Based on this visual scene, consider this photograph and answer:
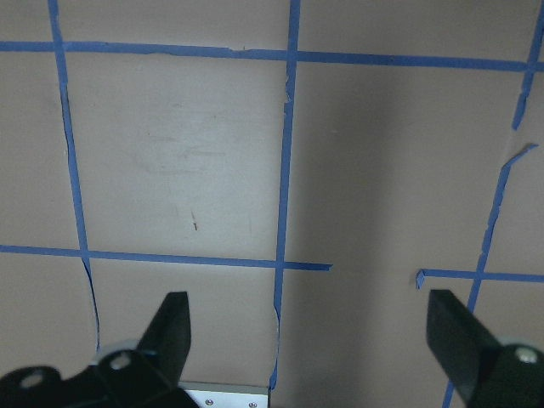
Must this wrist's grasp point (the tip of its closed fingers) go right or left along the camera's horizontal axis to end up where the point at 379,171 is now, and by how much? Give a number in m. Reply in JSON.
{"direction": "right", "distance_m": 0.099}

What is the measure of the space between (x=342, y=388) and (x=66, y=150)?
459 mm

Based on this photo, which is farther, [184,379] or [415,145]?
[184,379]

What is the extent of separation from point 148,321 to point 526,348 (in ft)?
1.601

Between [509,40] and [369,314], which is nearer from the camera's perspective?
[509,40]

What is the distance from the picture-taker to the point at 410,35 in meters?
0.390

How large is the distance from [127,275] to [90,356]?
14.3 centimetres

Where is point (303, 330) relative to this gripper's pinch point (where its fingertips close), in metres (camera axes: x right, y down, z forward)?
(0.021, 0.125, 0.351)

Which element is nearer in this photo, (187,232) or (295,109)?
(295,109)

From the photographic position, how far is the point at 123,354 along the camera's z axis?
0.332 feet

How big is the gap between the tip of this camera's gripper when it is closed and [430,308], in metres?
0.046

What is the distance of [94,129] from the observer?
0.429 meters

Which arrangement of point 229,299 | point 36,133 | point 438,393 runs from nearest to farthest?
point 36,133
point 229,299
point 438,393

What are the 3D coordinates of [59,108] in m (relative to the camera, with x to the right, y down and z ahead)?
(-0.233, -0.101, 0.423)

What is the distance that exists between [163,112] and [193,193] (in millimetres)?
93

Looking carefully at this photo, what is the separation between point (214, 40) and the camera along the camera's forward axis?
396mm

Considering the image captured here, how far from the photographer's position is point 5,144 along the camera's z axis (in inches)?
17.25

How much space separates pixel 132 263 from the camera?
19.07 inches

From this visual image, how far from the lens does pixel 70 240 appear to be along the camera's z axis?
476 millimetres

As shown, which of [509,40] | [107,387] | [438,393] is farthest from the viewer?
[438,393]

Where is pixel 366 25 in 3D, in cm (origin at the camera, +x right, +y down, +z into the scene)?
(8.6, -17.4, 38.8)

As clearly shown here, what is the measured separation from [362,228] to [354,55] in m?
0.189

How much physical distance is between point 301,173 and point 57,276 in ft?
1.083

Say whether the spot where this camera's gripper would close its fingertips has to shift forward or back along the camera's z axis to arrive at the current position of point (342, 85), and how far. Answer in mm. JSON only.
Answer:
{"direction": "forward", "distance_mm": 248}

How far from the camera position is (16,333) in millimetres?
527

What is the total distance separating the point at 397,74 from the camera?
1.322 feet

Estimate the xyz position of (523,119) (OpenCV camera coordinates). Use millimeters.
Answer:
(256, -88, 415)
